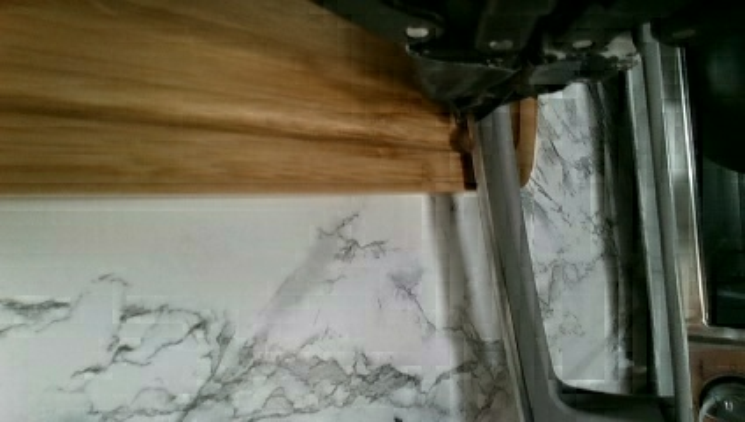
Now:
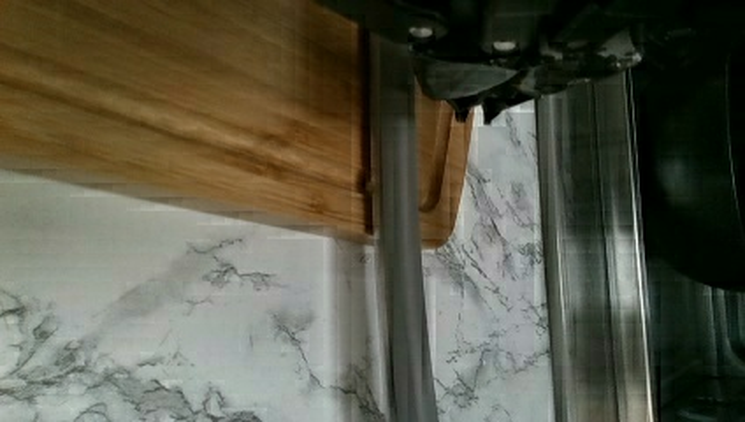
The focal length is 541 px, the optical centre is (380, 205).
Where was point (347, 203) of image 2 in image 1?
[447, 164]
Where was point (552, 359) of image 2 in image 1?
[606, 262]
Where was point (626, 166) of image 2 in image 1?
[676, 69]
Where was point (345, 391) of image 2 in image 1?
[454, 329]
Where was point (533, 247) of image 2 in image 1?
[586, 160]
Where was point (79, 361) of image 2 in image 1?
[256, 355]
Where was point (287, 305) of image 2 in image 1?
[400, 265]
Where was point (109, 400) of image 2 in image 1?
[285, 382]
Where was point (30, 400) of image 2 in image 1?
[227, 398]
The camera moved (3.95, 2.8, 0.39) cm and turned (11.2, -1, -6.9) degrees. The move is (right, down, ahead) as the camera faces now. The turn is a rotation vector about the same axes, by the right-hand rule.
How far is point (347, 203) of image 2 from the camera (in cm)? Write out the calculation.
In image 1: (447, 164)
Lens distortion: small
With the camera's turn undone = (447, 164) rotated by (-11.2, 1, 6.9) degrees = (455, 279)
Shift in x = 455 − 347 = 108 px
Pixels from centre = 455 − 380 = 75 px
Depth = (focal length × move right − pixels from centre × move ahead) / shift = (541 × 3.95 − 75 × 0.39) / 108 = (2136.95 − 29.25) / 108 = 2107.7 / 108 = 19.5 cm
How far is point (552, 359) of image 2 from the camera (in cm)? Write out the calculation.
In image 1: (606, 262)
Lens distortion: small
With the camera's turn undone = (606, 262) rotated by (-11.2, 1, 6.9) degrees = (612, 403)
Shift in x = 612 − 552 = 60 px
Pixels from centre = 612 − 380 = 232 px
Depth = (focal length × move right − pixels from centre × move ahead) / shift = (541 × 3.95 − 232 × 0.39) / 60 = (2136.95 − 90.48) / 60 = 2046.47 / 60 = 34.1 cm
